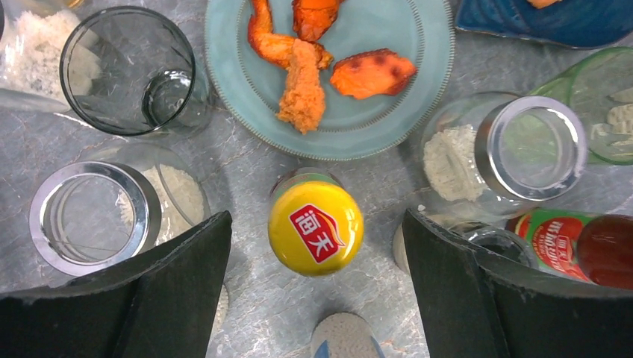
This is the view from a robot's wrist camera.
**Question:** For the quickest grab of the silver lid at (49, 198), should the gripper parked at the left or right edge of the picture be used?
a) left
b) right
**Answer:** a

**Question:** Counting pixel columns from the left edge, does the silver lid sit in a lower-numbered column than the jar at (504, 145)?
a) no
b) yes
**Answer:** b

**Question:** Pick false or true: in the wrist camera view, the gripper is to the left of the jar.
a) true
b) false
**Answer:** a

